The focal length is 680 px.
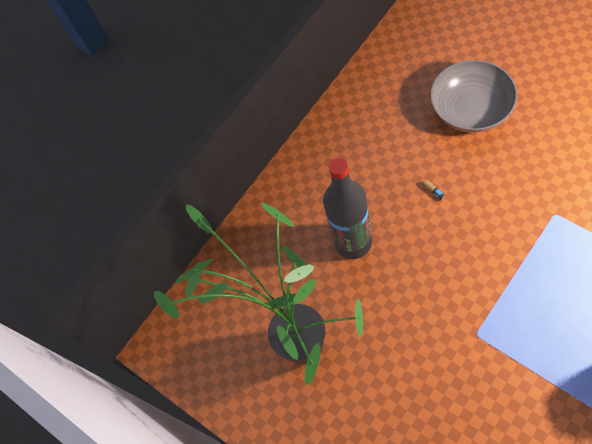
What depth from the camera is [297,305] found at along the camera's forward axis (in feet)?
3.980

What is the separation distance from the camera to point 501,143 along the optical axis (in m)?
1.393

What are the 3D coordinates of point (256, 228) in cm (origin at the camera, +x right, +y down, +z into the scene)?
(-8.1, 1.4, 139.6)

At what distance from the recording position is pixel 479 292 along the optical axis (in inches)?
49.82

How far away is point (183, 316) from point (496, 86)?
80.6 centimetres

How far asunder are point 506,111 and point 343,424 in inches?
27.98

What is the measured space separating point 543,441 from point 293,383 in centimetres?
44.0

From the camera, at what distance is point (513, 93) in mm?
1397

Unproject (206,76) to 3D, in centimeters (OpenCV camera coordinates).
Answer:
(-36.7, -59.9, 279.3)

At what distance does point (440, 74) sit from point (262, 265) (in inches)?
21.61

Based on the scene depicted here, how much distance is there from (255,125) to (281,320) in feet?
1.278

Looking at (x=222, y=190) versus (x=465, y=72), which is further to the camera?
(x=465, y=72)

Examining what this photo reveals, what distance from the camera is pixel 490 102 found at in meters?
1.433

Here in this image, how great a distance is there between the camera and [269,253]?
4.487ft

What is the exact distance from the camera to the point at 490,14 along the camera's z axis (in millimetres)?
1538

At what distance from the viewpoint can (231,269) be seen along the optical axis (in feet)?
4.480

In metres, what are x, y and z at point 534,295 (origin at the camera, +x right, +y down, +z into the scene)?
(0.439, 0.136, 1.246)

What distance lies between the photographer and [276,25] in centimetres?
285.4

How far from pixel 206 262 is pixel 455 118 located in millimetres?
711
